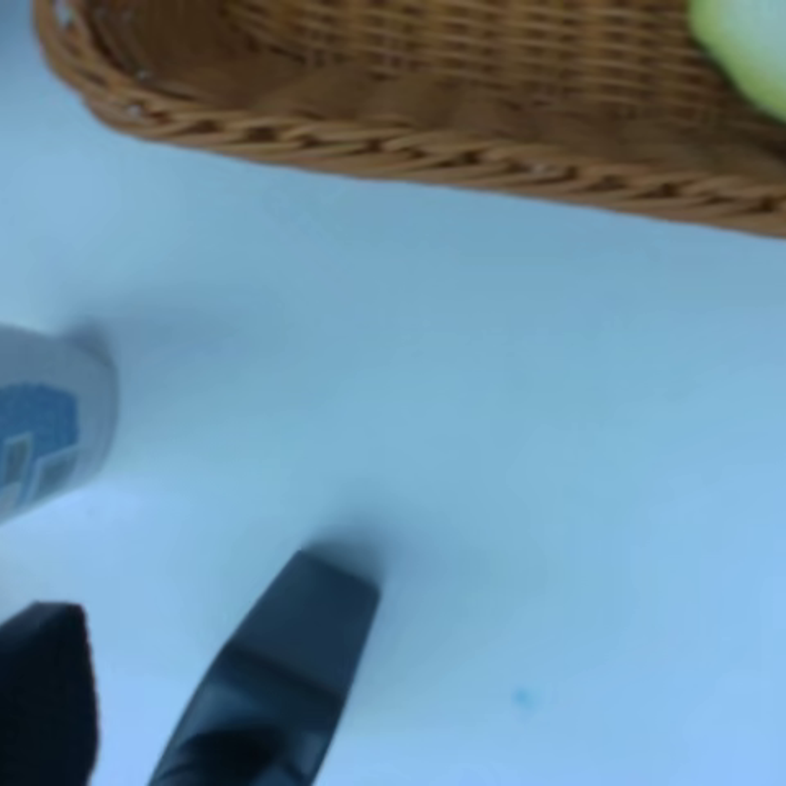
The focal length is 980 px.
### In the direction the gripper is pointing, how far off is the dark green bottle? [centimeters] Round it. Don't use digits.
ten centimetres

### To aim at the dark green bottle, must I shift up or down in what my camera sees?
down

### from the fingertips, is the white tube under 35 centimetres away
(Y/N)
Y

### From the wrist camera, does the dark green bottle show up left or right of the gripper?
left

